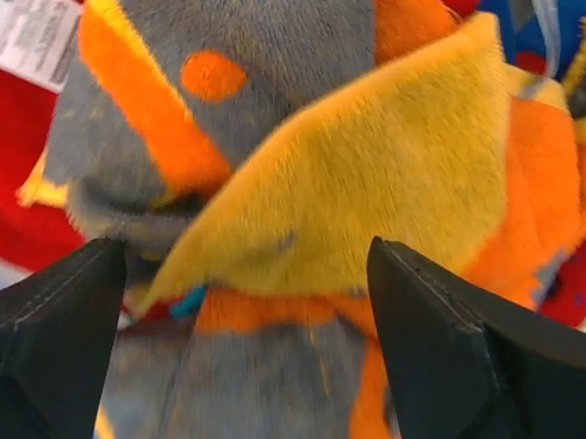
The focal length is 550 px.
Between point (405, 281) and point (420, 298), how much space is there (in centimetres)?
1.1

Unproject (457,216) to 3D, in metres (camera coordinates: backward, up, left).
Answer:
(-0.174, 0.001, -0.051)

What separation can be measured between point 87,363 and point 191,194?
0.165ft

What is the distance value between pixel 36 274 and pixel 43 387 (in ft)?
0.084

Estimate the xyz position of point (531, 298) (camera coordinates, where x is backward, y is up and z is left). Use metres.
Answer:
(-0.209, -0.028, -0.087)

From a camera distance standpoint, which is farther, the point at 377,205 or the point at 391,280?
the point at 377,205

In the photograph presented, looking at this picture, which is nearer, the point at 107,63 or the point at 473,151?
the point at 107,63

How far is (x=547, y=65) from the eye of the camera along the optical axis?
19.3 cm

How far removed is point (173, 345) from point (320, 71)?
0.099m

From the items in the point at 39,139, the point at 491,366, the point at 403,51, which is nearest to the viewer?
the point at 491,366

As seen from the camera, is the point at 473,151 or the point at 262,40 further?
the point at 473,151

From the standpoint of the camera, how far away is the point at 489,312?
93mm

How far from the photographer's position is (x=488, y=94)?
6.31 inches

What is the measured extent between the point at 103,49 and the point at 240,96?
0.039 metres

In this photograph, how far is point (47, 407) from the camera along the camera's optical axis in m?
0.092

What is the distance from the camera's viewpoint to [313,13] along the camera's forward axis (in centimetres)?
13.4

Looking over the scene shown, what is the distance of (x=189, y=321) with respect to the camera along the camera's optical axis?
0.180 meters

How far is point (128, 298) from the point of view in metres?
0.150

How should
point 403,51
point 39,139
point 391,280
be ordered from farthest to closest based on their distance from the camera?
point 39,139, point 403,51, point 391,280

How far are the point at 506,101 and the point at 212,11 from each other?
0.308 ft

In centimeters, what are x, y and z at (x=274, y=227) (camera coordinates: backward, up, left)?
(-14.5, -0.2, 0.5)

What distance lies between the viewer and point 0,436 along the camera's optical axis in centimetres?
7.4

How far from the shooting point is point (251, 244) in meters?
0.142
